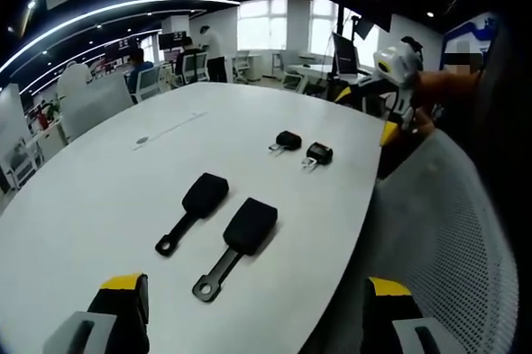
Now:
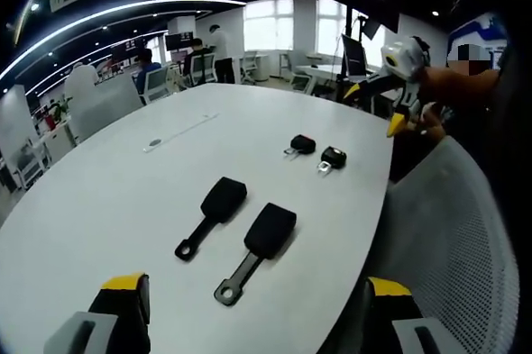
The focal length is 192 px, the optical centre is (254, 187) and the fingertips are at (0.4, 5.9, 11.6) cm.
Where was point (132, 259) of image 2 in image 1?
[115, 256]
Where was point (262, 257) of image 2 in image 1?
[242, 252]
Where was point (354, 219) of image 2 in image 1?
[339, 215]
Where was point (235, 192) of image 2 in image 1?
[217, 187]
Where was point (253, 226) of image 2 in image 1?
[233, 221]
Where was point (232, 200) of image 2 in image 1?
[213, 195]
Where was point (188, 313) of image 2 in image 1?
[168, 308]
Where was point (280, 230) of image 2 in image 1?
[261, 225]
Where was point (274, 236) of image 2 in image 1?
[254, 232]
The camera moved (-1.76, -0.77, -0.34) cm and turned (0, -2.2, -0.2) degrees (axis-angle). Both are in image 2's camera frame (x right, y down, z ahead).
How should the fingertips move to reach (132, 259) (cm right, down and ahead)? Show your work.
Match in image 1: (115, 256)
Lens distortion: too large to triangulate
Depth by eye ≈ 24.1 cm
Right of the camera ≈ -19.3 cm
Down from the camera ≈ 11.5 cm
From the fingertips = (right, down, depth) - fingertips = (-19.3, 11.5, 24.1) - (0.4, 5.9, 11.6) = (-19.7, 5.6, 12.5) cm
Is that point where the fingertips would close? no
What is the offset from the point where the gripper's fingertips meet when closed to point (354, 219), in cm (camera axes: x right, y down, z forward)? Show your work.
Match in image 1: (339, 215)
Lens distortion: too large to triangulate
Depth by eye ≈ 28.6 cm
Right of the camera ≈ 16.7 cm
Down from the camera ≈ 5.4 cm
From the fingertips = (right, down, depth) - fingertips = (16.7, 5.4, 28.6) - (0.4, 5.9, 11.6) = (16.3, -0.5, 17.0) cm
Is that point where the fingertips would close? no
